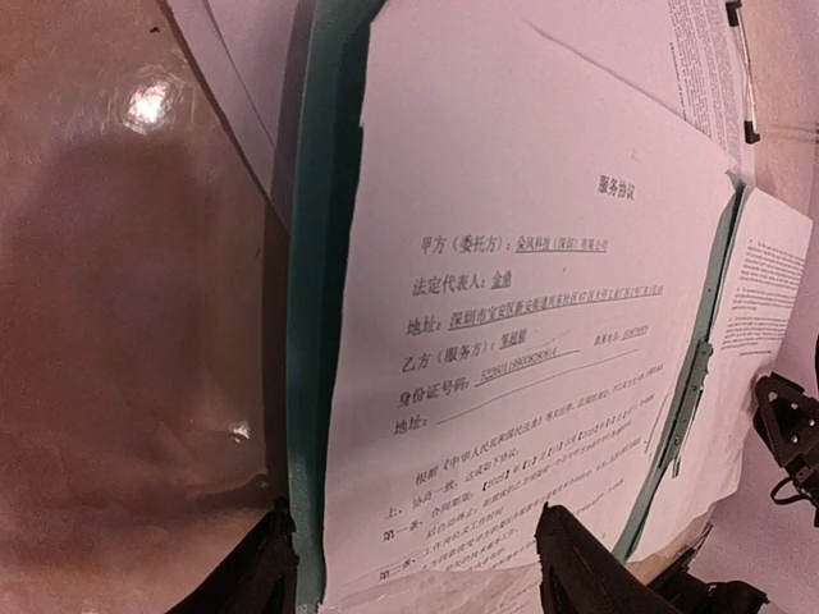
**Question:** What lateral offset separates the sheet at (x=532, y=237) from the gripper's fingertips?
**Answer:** Right: 34 mm

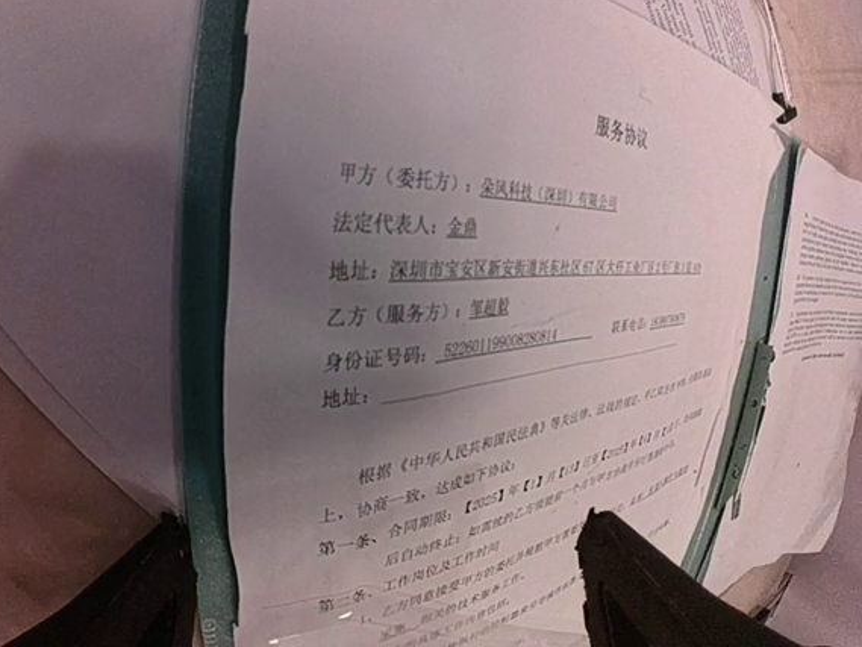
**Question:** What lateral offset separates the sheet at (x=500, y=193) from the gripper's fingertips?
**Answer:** Right: 28 mm

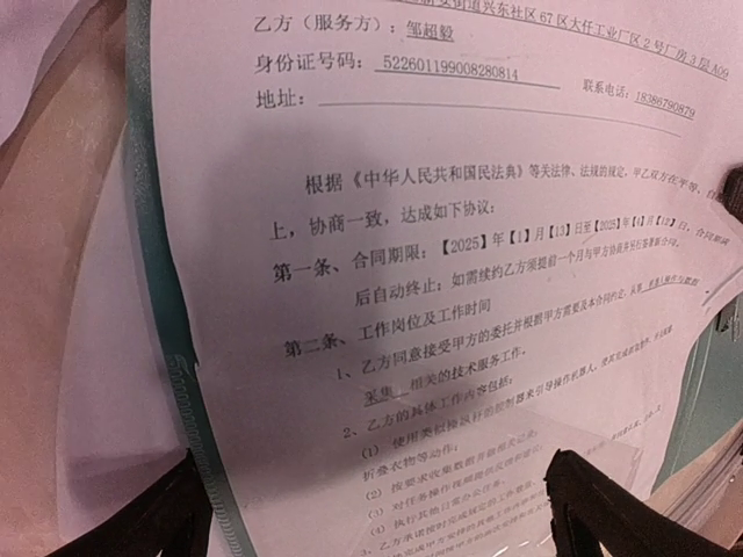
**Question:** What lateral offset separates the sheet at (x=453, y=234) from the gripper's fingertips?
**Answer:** Right: 19 mm

